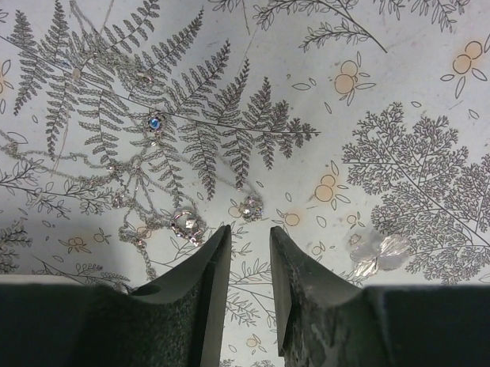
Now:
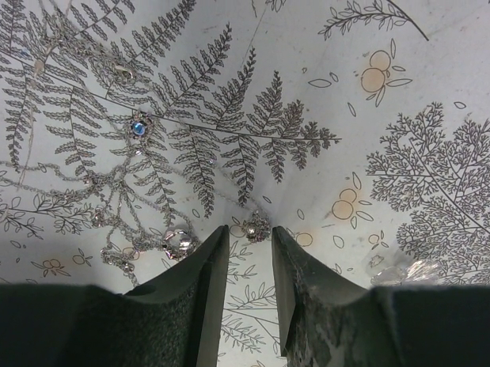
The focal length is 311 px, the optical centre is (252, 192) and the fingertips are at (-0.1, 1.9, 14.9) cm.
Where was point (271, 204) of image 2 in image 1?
[263, 188]
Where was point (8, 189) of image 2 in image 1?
[43, 175]
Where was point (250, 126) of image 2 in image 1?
[245, 122]
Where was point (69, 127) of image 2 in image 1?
[97, 123]
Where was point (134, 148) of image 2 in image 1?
[149, 140]
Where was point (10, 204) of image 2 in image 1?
[44, 188]
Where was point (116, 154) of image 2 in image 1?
[135, 145]
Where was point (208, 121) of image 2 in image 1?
[211, 117]
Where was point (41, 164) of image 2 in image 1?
[73, 153]
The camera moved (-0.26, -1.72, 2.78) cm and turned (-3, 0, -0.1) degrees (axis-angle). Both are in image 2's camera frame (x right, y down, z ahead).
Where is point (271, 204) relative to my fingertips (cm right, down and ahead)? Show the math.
Same point in image 1: (263, 188)
Lens distortion: small
With the camera's turn undone = (263, 188) rotated by (3, 0, 0.1) degrees = (263, 172)
Disparity in y = 172 - 204 = -32 px
Pixels from centre = 172 - 192 = -20 px
Depth = (focal length · move down - pixels from centre · move ahead) / disparity = (311 · (-1.72) - (-20) · 2.78) / (-32) = (-534.92 - (-55.6)) / (-32) = -479.32 / (-32) = 15.0 cm
Right of the camera = (x - centre x) · depth / focal length = (271 - 252) · 15.0 / 311 = 0.9 cm
Down from the camera = (y - centre y) · depth / focal length = (204 - 192) · 15.0 / 311 = 0.6 cm
Offset = (right, down, depth) - fingertips = (0.9, 0.6, 15.0) - (-0.1, 1.9, 14.9) = (1.0, -1.3, 0.1) cm
Between the fingers? maybe
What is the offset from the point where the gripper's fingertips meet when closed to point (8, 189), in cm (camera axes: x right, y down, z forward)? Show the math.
Same point in image 1: (43, 175)
Lens distortion: small
With the camera's turn undone = (43, 175) rotated by (3, 0, 0.1) degrees = (42, 158)
Disparity in x = 42 - 8 = 34 px
Pixels from centre = 42 - 252 = -210 px
Depth = (focal length · move right - pixels from centre · move ahead) / disparity = (311 · (-0.26) - (-210) · 2.78) / 34 = (-80.86 - (-583.8)) / 34 = 502.94 / 34 = 14.8 cm
Right of the camera ≈ -11.8 cm
Down from the camera ≈ -0.2 cm
Offset = (right, down, depth) - fingertips = (-11.8, -0.2, 14.8) - (-0.1, 1.9, 14.9) = (-11.7, -2.1, -0.1) cm
Between the fingers? no
